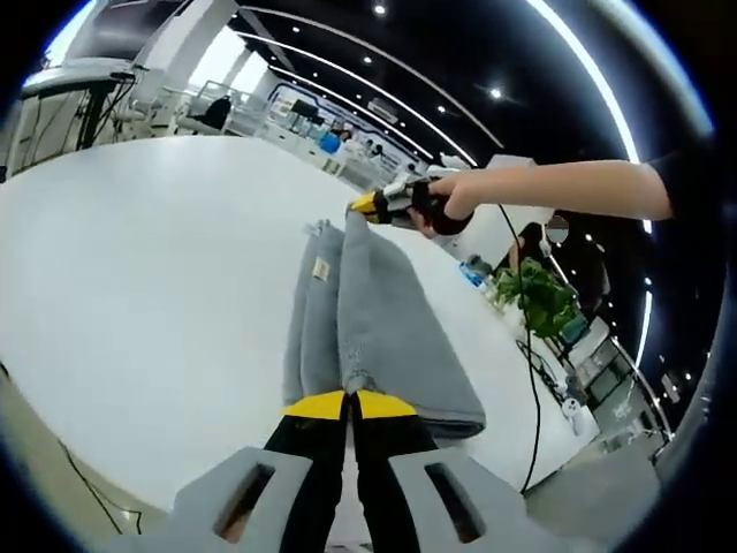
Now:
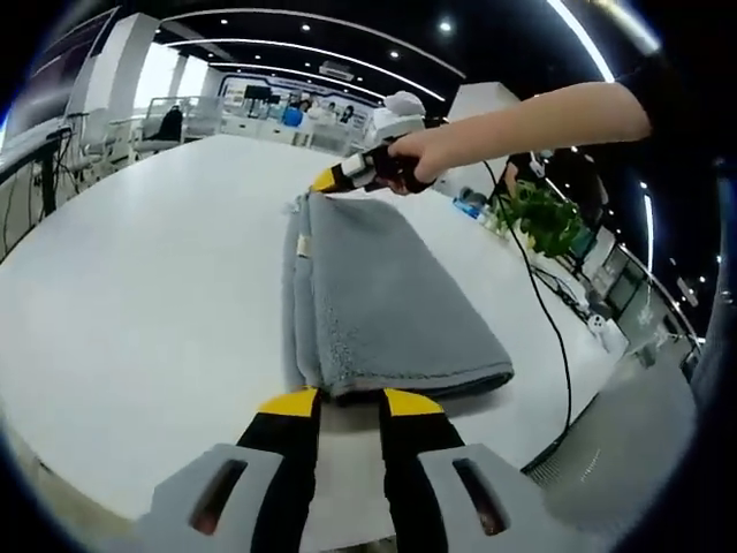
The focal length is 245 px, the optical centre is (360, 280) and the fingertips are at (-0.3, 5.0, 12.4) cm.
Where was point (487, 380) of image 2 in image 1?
[461, 425]
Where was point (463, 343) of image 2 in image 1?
[443, 391]
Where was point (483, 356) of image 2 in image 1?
[461, 403]
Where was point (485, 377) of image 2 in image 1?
[460, 420]
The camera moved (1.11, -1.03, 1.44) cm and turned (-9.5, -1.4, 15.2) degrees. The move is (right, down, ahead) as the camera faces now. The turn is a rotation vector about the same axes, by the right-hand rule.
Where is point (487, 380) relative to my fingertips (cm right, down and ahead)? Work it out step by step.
Same point in image 1: (461, 425)
Lens distortion: too large to triangulate
Depth by eye ≈ 17.5 cm
Right of the camera ≈ 10.8 cm
Down from the camera ≈ 8.5 cm
From the fingertips = (right, down, depth) - fingertips = (10.8, 8.5, 17.5) - (-0.3, 5.0, 12.4) = (11.1, 3.5, 5.1) cm
Would the fingertips close on that exact spot? no
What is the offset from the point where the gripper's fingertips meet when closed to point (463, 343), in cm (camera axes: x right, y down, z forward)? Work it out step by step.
Same point in image 1: (443, 391)
Lens distortion: too large to triangulate
Depth by eye ≈ 16.8 cm
Right of the camera ≈ 7.8 cm
Down from the camera ≈ 4.8 cm
From the fingertips = (right, down, depth) - fingertips = (7.8, 4.8, 16.8) - (-0.3, 5.0, 12.4) = (8.1, -0.2, 4.4) cm
Would the fingertips close on that exact spot? no
